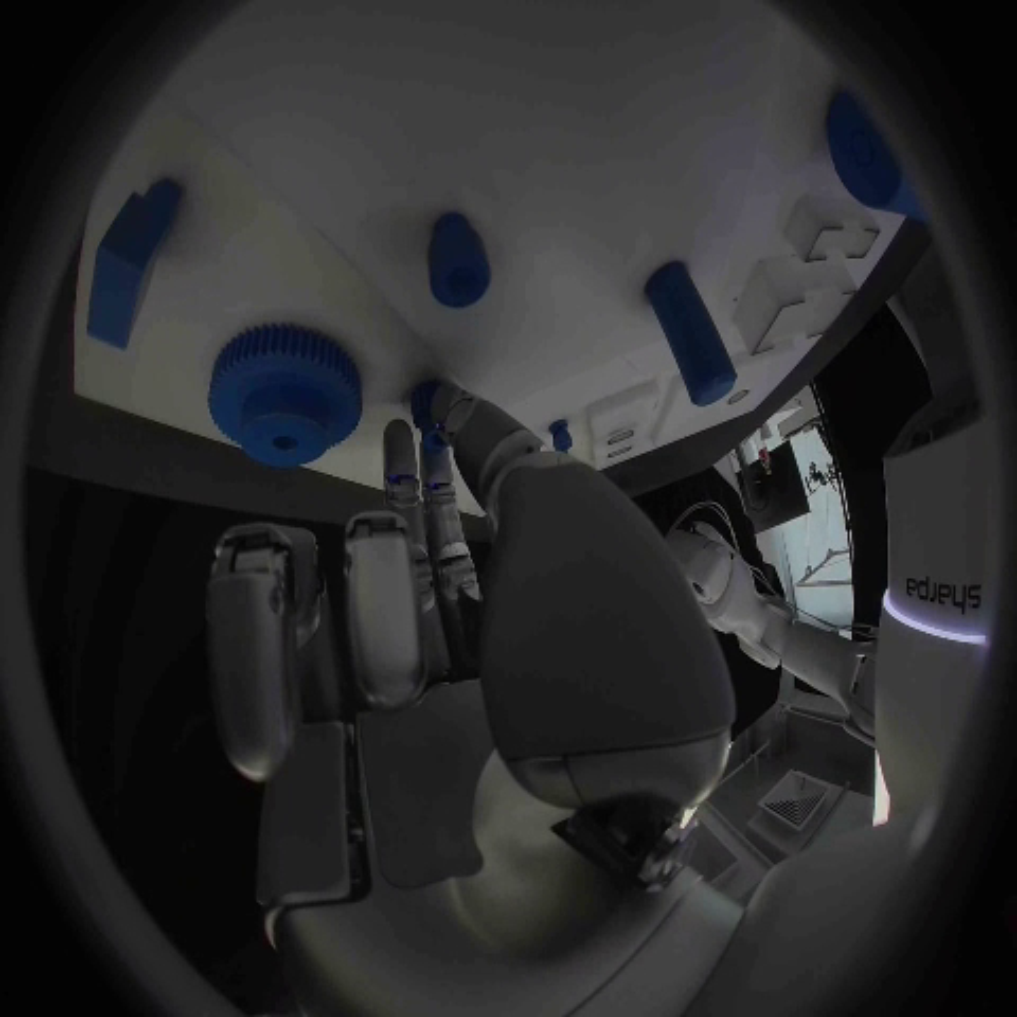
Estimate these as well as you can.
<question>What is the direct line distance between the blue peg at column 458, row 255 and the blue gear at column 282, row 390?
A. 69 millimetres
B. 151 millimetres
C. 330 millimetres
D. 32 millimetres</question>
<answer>A</answer>
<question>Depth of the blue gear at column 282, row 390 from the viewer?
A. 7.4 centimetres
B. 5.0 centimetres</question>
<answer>A</answer>
